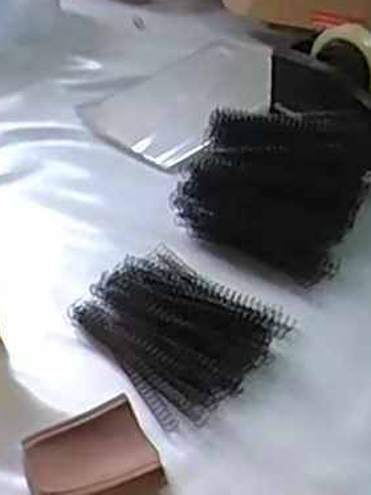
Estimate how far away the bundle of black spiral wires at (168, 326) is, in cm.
67.3
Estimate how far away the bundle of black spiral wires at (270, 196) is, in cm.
78.2
